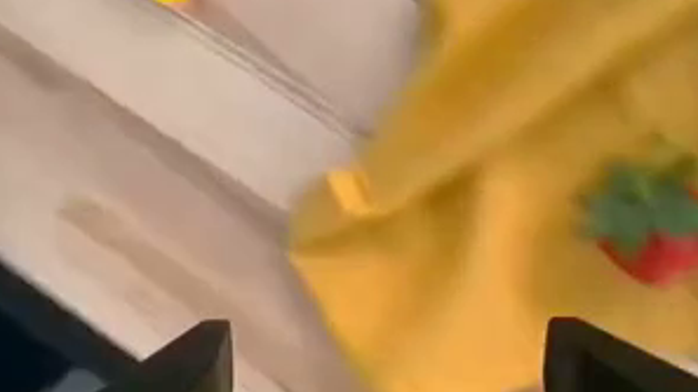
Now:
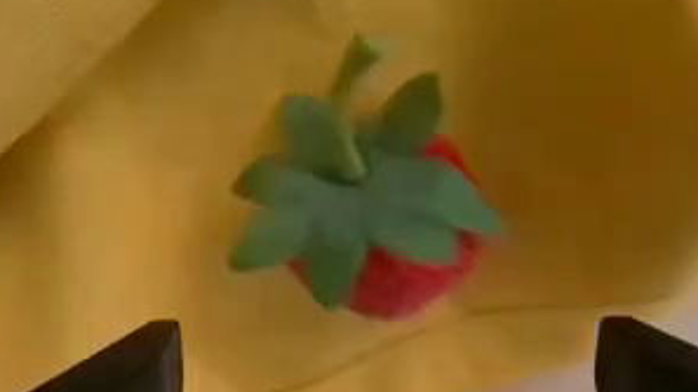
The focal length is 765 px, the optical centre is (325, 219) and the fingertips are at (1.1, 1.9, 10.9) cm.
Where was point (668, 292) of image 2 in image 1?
out of view
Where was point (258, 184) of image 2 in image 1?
[589, 200]
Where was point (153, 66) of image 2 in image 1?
[538, 142]
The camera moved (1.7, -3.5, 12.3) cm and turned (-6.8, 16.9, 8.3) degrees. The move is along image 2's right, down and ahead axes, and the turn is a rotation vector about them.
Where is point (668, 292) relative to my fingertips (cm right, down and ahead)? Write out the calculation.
Same point in image 1: out of view, so can't triangulate
Estimated depth ≈ 12.5 cm
Right of the camera = (x − centre x) × depth ÷ focal length = (668 − 325) × 12.5 ÷ 765 = 5.6 cm
Down from the camera = (y − centre y) × depth ÷ focal length = (292 − 219) × 12.5 ÷ 765 = 1.2 cm
From the fingertips = (right, down, depth) − fingertips = (5.6, 1.2, 12.5) − (1.1, 1.9, 10.9) = (4.5, -0.7, 1.6) cm
Would closing now pinch that exact spot? no
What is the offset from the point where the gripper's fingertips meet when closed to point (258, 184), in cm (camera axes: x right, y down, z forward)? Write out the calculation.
Same point in image 1: (589, 200)
Lens distortion: small
With the camera's turn undone = (589, 200) rotated by (6.8, -16.9, -8.3) degrees = (344, 91)
Disparity in y = 91 − 184 = -93 px
Pixels from centre = 91 − 219 = -128 px
Depth = (focal length × move down − pixels from centre × move ahead) ÷ disparity = (765 × (-3.5) − (-128) × 12.3) ÷ (-93) = (-2677.5 − (-1574.4)) ÷ (-93) = -1103.1 ÷ (-93) = 11.9 cm
Right of the camera = (x − centre x) × depth ÷ focal length = (258 − 325) × 11.9 ÷ 765 = -1.0 cm
Down from the camera = (y − centre y) × depth ÷ focal length = (184 − 219) × 11.9 ÷ 765 = -0.5 cm
From the fingertips = (right, down, depth) − fingertips = (-1.0, -0.5, 11.9) − (1.1, 1.9, 10.9) = (-2.1, -2.4, 1.0) cm
Would closing now pinch that exact spot? no
